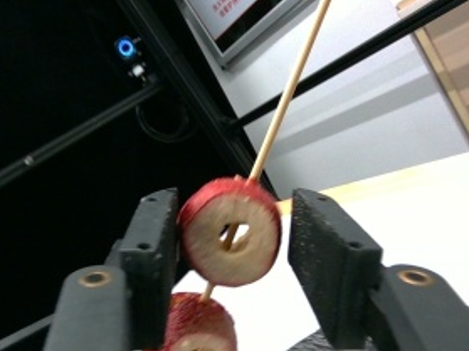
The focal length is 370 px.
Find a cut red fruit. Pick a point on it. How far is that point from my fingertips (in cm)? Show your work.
Where the fingertips would meet: at (234, 220), depth ≈ 11.2 cm
Cut red fruit: at (229, 204), depth ≈ 9.7 cm
Ahead = object depth - fingertip depth = 9.7 - 11.2 = -1.5 cm
Right of the fingertips ≈ -0.3 cm
Down from the fingertips ≈ -0.5 cm
Distance = √(ahead² + right² + down²) = √((-1.5)² + (-0.3)² + (-0.5)²) = 1.6 cm
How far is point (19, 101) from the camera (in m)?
1.27
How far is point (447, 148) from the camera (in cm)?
141.1
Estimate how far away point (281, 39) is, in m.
1.55
